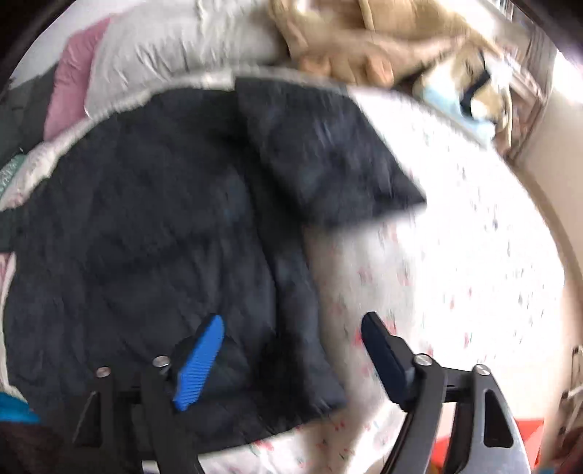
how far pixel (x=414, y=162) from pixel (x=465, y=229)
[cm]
Roughly 11.6 centimeters
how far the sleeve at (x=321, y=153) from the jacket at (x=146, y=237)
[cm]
Roughly 19.3 centimeters
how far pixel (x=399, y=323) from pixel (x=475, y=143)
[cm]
Roughly 46.2 centimeters
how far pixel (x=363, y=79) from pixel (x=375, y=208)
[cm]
Roughly 38.5 centimeters
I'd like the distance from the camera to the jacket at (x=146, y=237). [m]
Roughly 0.190 meters
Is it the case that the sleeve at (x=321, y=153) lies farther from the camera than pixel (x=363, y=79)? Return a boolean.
False
